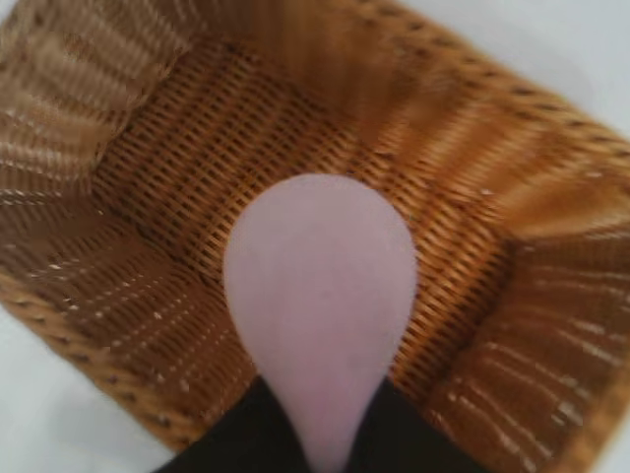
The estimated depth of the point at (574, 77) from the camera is 26.1 cm.
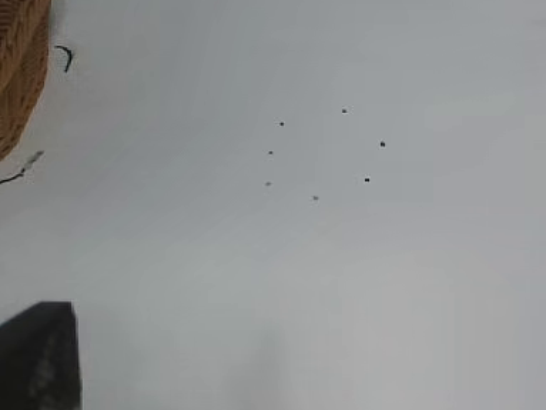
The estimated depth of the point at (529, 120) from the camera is 50.3 cm.
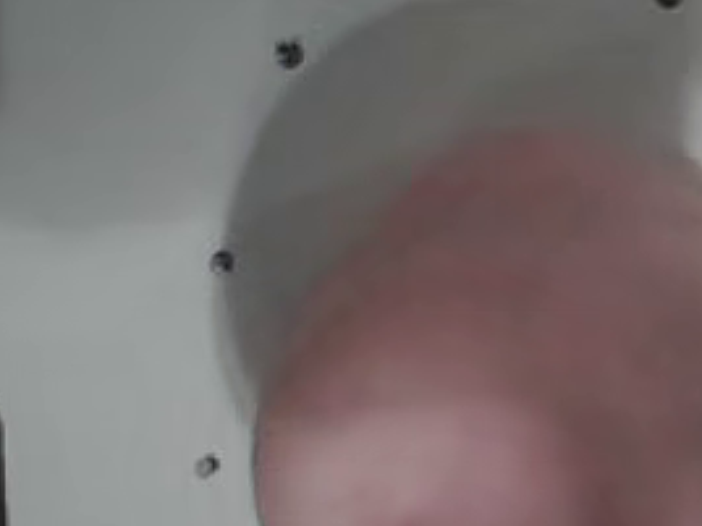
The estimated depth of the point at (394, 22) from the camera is 16.4 cm.
